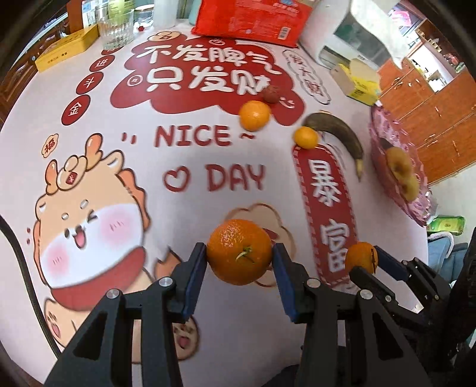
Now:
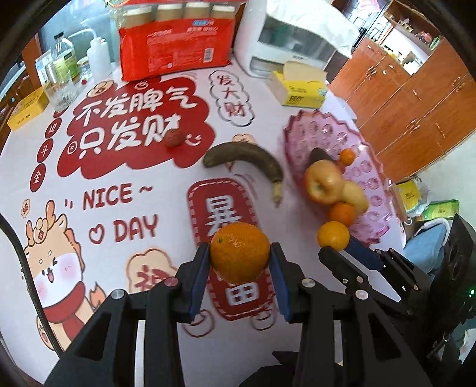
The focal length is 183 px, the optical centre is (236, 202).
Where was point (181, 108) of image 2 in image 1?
[267, 71]
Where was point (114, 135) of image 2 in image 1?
[196, 77]
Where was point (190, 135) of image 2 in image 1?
[283, 97]
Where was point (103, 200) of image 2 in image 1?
[188, 138]
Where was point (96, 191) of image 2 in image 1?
[177, 127]
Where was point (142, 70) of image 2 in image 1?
[222, 27]
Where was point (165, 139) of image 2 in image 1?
[262, 93]
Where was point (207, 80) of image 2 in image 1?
[282, 55]
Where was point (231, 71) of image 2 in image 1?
[299, 54]
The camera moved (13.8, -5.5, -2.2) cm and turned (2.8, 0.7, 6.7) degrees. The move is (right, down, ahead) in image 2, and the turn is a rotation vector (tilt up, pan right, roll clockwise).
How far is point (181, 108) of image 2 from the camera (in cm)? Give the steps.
Same point in image 1: (267, 71)
Lens distortion: too large to triangulate
Estimated depth: about 32.1 cm
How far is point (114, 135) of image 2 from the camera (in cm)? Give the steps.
Same point in image 1: (196, 77)
Lens distortion: too large to triangulate
Estimated depth: about 26.7 cm
